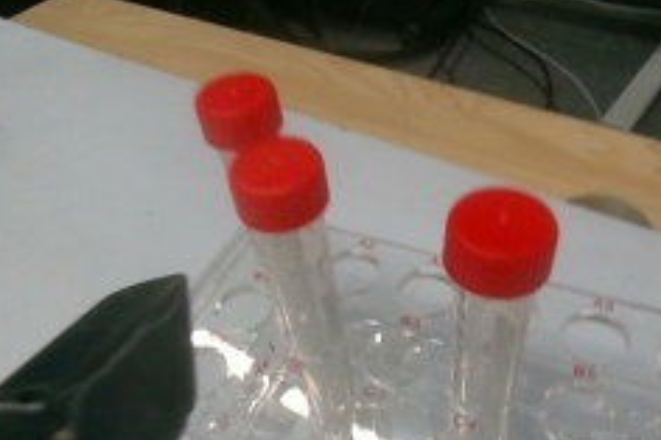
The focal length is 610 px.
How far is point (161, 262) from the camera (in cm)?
29.4
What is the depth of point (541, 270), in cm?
10.9
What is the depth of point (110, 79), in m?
0.419
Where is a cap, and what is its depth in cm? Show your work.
Location: (502, 225)
Edge pixels: (446, 242), (555, 242)
Size in the image = 555 - 446 = 109 px
Physical size ≈ 1.9 cm
Distance from the camera = focal length * physical size / size in the image = 610 * 1.9 / 109 = 10.6 cm
